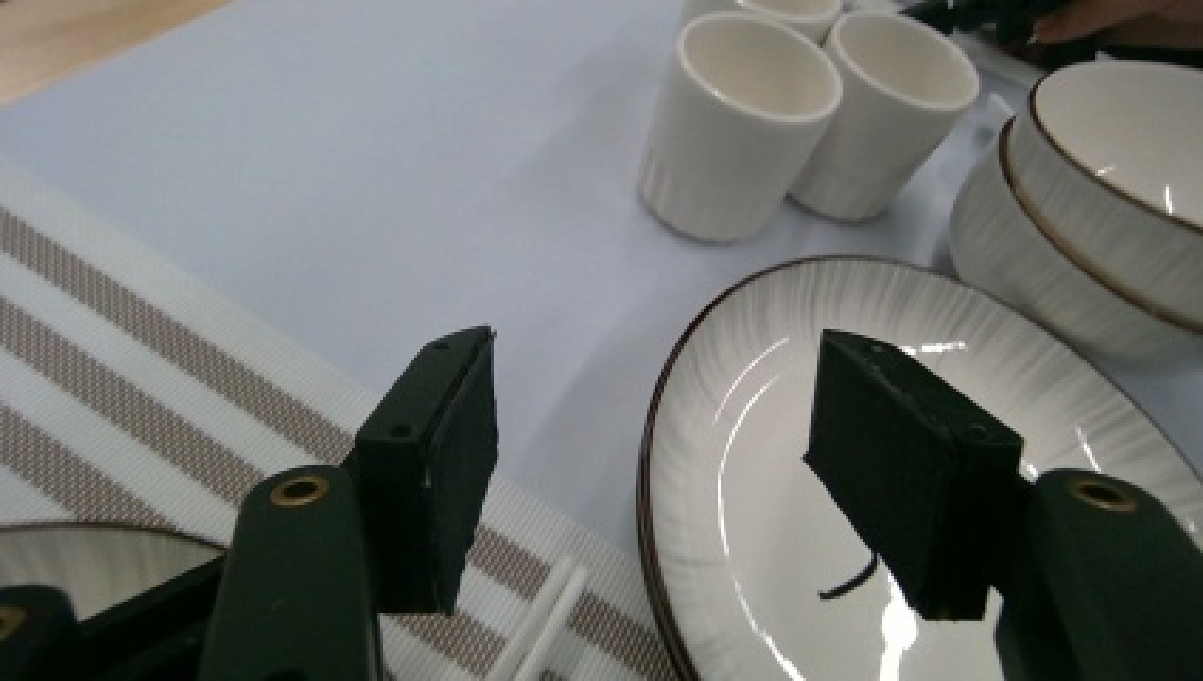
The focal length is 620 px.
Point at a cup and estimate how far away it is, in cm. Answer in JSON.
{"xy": [705, 183], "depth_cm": 23.0}
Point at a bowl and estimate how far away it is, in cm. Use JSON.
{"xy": [1008, 259], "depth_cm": 21.6}
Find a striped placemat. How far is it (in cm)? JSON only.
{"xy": [168, 404], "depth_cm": 18.1}
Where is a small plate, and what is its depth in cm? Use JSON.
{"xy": [750, 546], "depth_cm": 17.7}
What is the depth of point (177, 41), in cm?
26.7
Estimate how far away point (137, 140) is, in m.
0.232
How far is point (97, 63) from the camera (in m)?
0.250
